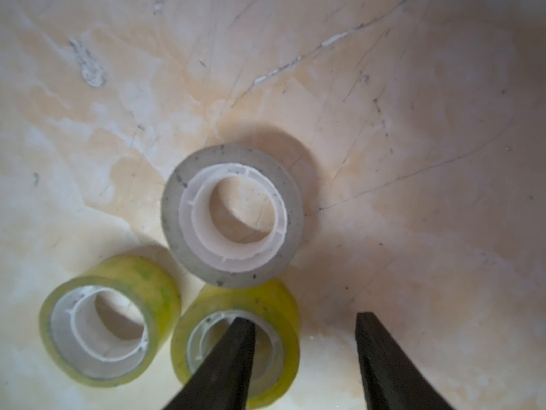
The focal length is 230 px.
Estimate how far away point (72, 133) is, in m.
0.089
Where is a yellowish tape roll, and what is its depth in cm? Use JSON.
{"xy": [108, 316], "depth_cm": 10.2}
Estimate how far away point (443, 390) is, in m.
0.111
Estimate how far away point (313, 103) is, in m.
0.089
